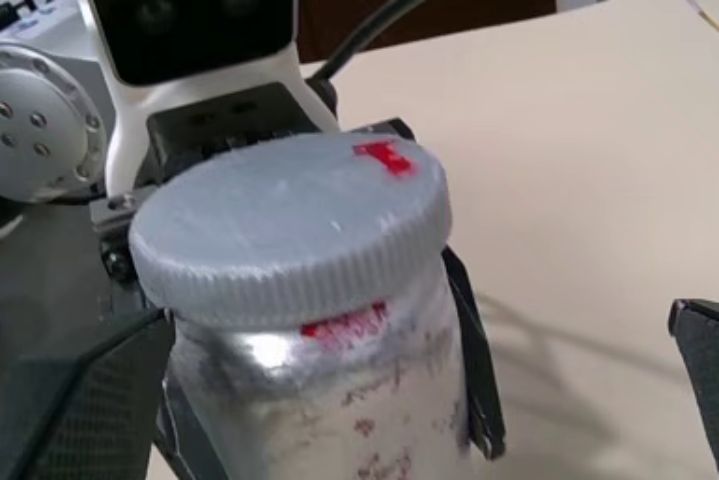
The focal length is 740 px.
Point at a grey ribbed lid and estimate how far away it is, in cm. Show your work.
Position in the image: (292, 232)
Opposite edges: (137, 266), (447, 197)
Apparent span = √((447 - 137)² + (266 - 197)²) = 318 px
Real span ≈ 4.4 cm
Depth = focal length × real span / apparent span = 740 × 4.4 / 318 = 10.2 cm
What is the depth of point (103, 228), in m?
0.161
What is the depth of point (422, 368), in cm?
10.4
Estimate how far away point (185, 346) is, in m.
0.104
